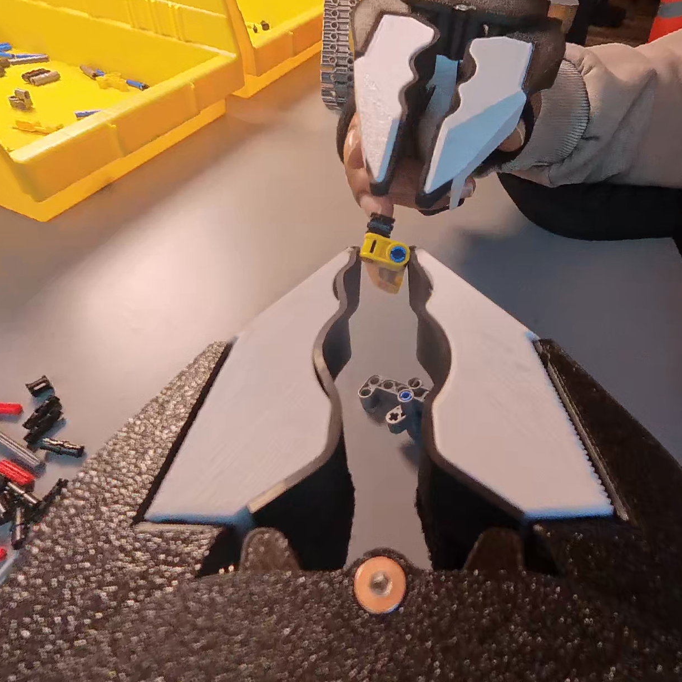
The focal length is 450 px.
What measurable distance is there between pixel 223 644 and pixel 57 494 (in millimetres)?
176

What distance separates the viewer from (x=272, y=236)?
301 mm

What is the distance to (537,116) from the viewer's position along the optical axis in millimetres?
256

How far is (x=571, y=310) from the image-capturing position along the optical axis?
0.262 meters

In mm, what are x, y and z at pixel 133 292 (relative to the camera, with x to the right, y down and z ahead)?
(-115, -31, 269)

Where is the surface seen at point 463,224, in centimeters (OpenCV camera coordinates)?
(9.1, -8.8, 31.4)

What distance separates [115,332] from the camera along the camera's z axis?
0.825ft

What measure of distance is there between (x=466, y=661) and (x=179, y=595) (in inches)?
1.28

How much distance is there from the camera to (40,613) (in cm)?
6.1

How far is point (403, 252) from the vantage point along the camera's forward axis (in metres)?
0.137

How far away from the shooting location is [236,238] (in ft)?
0.980

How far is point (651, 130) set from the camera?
11.35 inches

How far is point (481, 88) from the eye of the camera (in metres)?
0.151

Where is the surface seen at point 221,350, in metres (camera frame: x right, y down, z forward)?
(-0.024, 0.001, 0.097)
